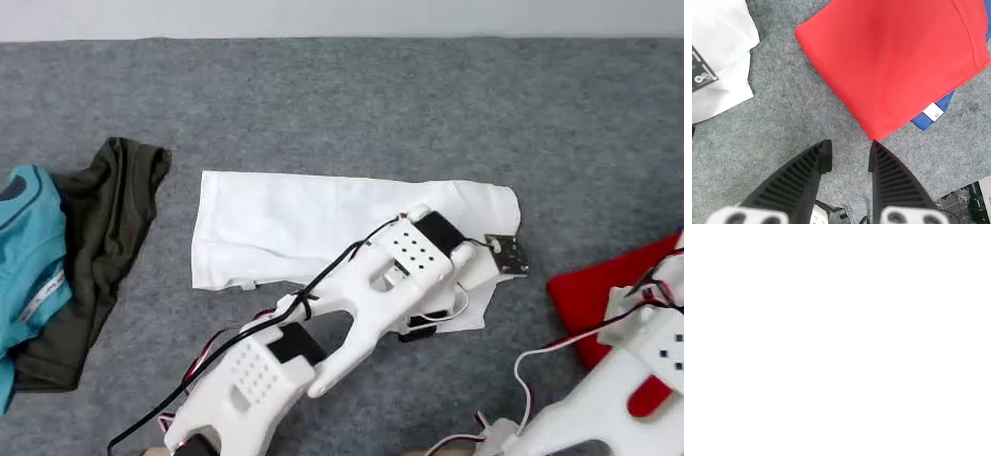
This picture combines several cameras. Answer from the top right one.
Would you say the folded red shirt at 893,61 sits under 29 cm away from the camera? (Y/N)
Y
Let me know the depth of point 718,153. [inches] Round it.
10
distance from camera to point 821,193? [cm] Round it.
27
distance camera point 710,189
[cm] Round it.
25
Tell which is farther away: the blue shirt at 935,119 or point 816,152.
blue shirt at 935,119
